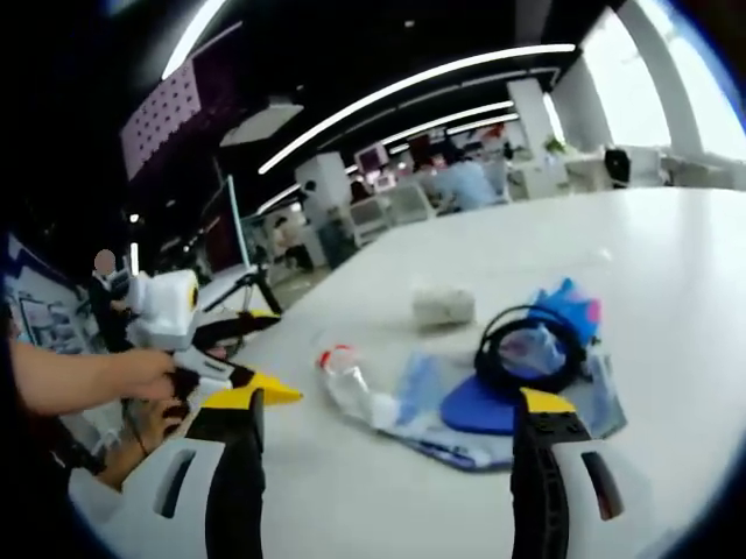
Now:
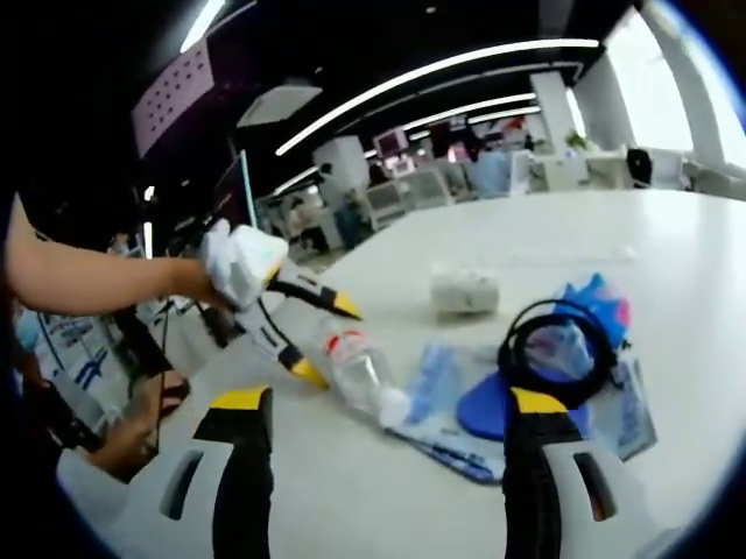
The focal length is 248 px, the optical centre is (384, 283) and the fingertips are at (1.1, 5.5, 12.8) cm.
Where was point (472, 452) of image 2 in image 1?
[456, 444]
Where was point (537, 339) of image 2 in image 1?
[510, 341]
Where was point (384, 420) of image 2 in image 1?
[375, 423]
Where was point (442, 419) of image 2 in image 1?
[427, 418]
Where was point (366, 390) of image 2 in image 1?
[357, 397]
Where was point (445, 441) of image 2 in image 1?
[431, 437]
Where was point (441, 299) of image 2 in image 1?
[421, 312]
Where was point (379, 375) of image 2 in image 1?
[368, 383]
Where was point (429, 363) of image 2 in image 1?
[413, 370]
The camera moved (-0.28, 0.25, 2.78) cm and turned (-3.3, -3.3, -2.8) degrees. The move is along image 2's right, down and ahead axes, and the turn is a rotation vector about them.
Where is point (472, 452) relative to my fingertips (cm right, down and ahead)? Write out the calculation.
In image 1: (456, 444)
Lens distortion: too large to triangulate
Depth by eye ≈ 14.1 cm
Right of the camera ≈ 6.4 cm
Down from the camera ≈ 12.3 cm
From the fingertips = (right, down, depth) − fingertips = (6.4, 12.3, 14.1) − (1.1, 5.5, 12.8) = (5.3, 6.8, 1.3) cm
If I closed now, would that point be between the fingertips? no
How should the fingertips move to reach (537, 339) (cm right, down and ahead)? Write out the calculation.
In image 1: (510, 341)
Lens distortion: too large to triangulate
Depth by eye ≈ 18.8 cm
Right of the camera ≈ 13.8 cm
Down from the camera ≈ 5.0 cm
From the fingertips = (right, down, depth) − fingertips = (13.8, 5.0, 18.8) − (1.1, 5.5, 12.8) = (12.7, -0.5, 6.0) cm
If I closed now, would that point be between the fingertips? no
